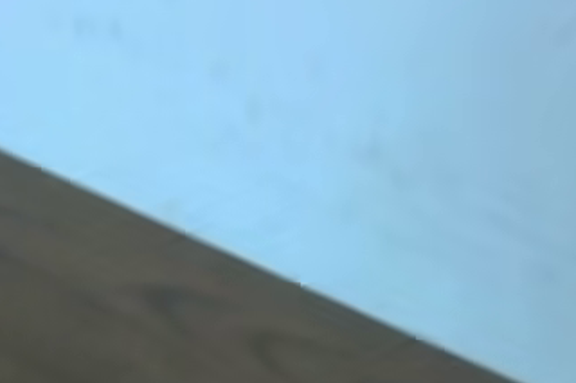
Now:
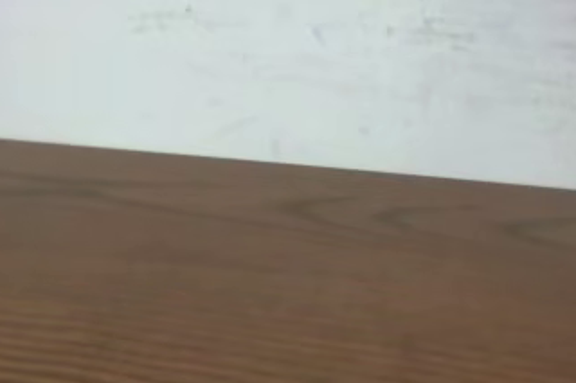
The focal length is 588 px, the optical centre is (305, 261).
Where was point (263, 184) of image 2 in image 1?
[138, 253]
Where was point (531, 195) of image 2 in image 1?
[419, 355]
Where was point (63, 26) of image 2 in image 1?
out of view
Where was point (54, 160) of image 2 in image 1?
out of view
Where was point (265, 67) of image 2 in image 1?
[185, 125]
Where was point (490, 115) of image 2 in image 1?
[406, 262]
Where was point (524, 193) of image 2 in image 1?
[412, 350]
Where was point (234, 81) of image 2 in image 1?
[146, 126]
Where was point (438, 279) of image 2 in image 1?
out of view
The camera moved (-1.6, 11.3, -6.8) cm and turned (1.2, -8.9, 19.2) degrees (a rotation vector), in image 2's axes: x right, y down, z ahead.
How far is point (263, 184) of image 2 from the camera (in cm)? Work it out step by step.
Match in image 1: (138, 253)
Lens distortion: small
With the camera's turn undone = (138, 253) rotated by (-1.2, 8.9, -19.2) degrees = (240, 304)
Parallax in y = 304 - 184 = 120 px
Pixels from centre = 304 - 261 = 43 px
Depth = (focal length * move down - pixels from centre * move ahead) / parallax = (588 * 11.3 - 43 * (-6.8)) / 120 = (6644.4 - (-292.4)) / 120 = 6936.8 / 120 = 57.8 cm
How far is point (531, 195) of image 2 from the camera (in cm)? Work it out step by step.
Match in image 1: (419, 355)
Lens distortion: small
With the camera's turn undone = (419, 355) rotated by (-1.2, 8.9, -19.2) degrees = (545, 312)
Parallax in y = 312 - 195 = 117 px
Pixels from centre = 312 - 261 = 51 px
Depth = (focal length * move down - pixels from centre * move ahead) / parallax = (588 * 11.3 - 51 * (-6.8)) / 117 = (6644.4 - (-346.8)) / 117 = 6991.2 / 117 = 59.8 cm
